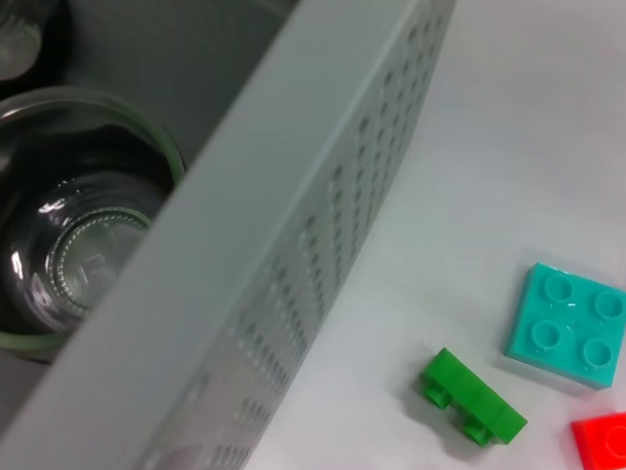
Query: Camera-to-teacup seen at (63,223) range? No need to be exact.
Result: 215 millimetres
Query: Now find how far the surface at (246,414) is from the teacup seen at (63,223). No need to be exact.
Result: 113 millimetres
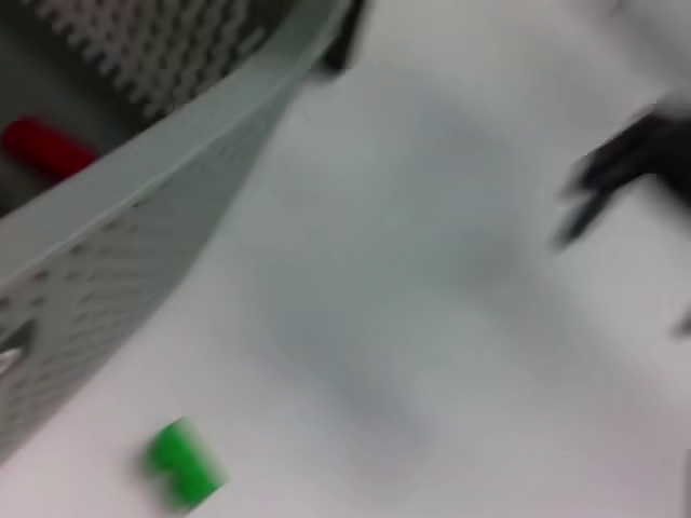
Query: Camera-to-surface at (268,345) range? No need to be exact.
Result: 326 millimetres
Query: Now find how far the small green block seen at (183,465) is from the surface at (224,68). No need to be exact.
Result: 165 millimetres
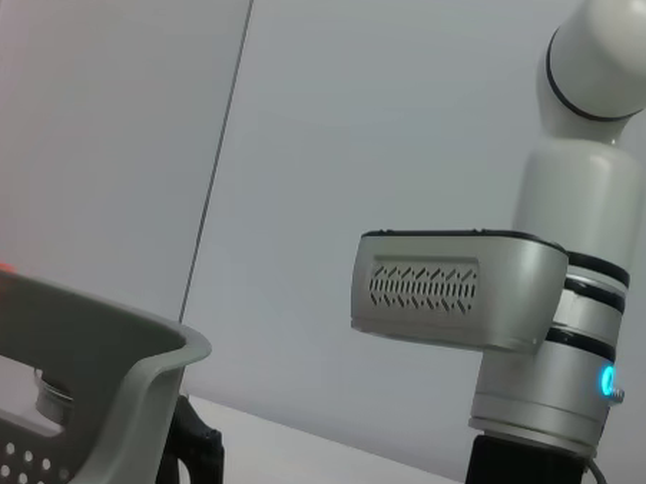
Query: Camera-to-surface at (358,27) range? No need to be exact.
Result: 850 millimetres
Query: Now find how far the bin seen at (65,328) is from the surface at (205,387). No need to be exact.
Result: 562 millimetres
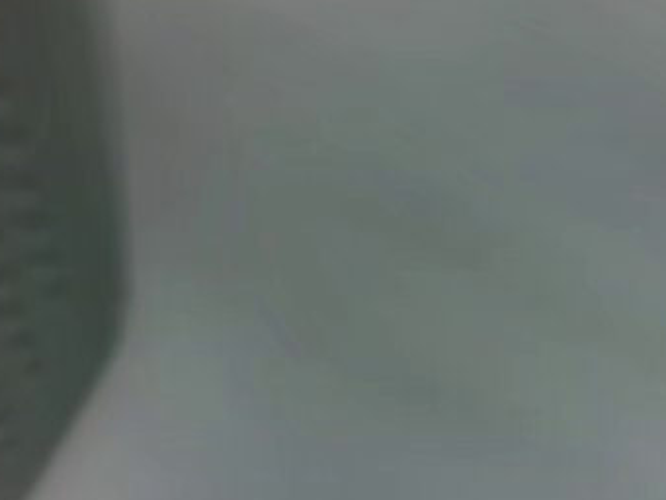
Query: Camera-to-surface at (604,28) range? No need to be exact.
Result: 304 millimetres
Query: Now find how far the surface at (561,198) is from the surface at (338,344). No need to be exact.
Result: 66 millimetres
